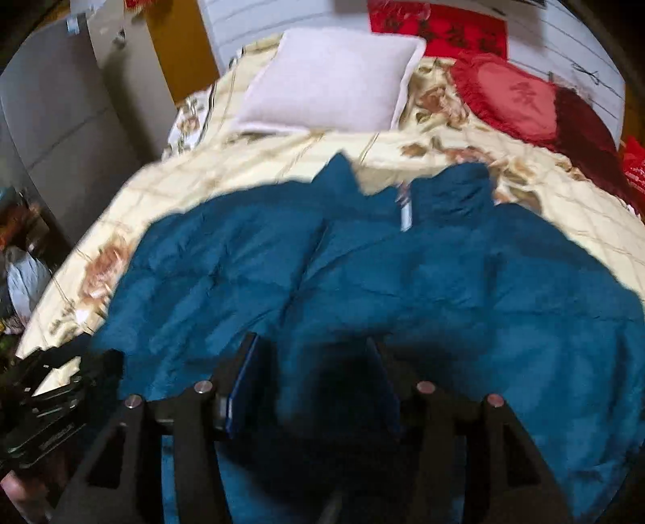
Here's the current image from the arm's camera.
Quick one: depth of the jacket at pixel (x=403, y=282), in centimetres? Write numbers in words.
fourteen centimetres
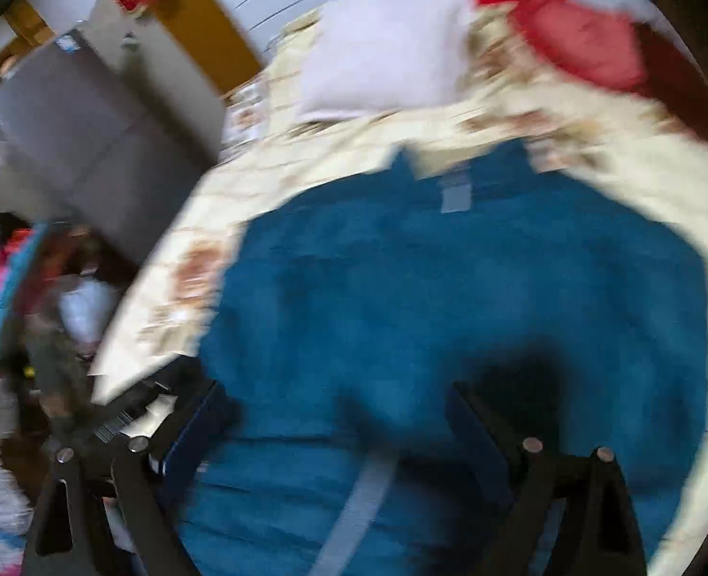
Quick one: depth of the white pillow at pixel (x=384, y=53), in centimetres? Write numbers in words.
forty-seven centimetres
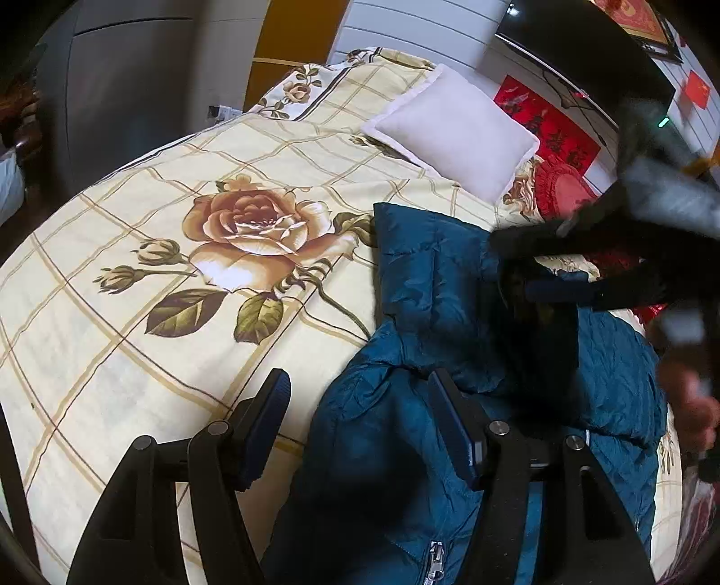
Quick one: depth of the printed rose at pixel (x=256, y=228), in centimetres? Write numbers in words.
twenty-six centimetres
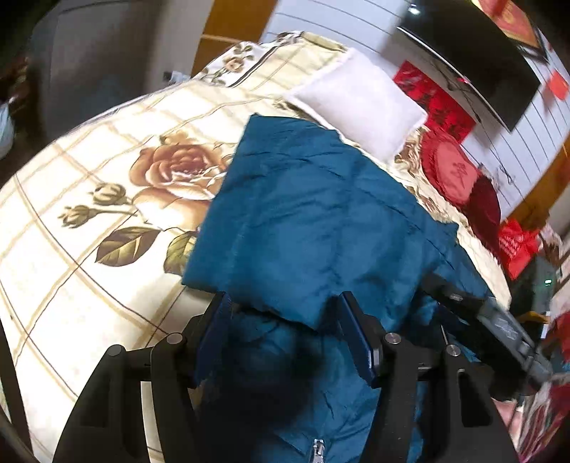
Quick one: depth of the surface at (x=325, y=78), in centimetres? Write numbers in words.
fifty-two centimetres
